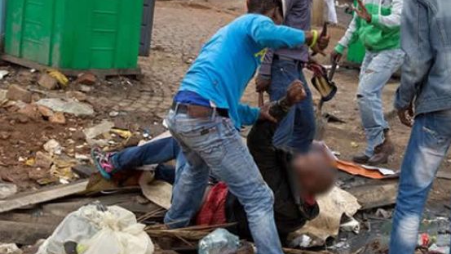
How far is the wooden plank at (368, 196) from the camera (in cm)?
537.5
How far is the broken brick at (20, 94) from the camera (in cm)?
663.3
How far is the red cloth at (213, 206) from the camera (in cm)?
435.9
